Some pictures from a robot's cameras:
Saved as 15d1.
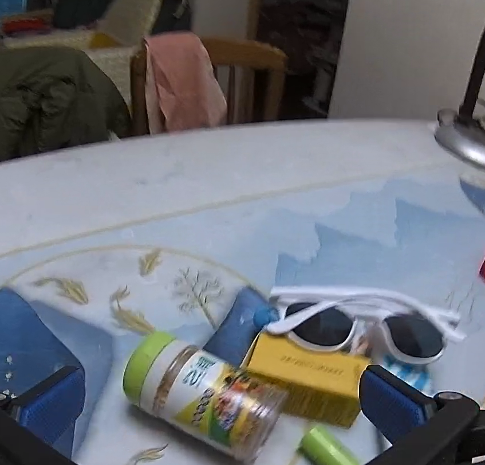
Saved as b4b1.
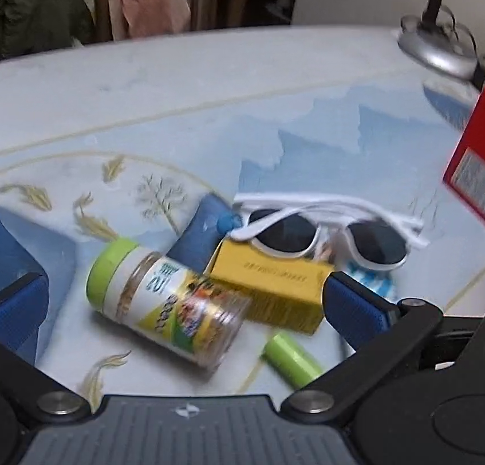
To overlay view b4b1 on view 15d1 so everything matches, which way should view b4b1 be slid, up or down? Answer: Down
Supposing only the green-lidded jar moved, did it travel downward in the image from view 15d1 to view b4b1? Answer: No
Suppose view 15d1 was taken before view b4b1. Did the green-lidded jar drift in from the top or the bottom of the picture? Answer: The bottom
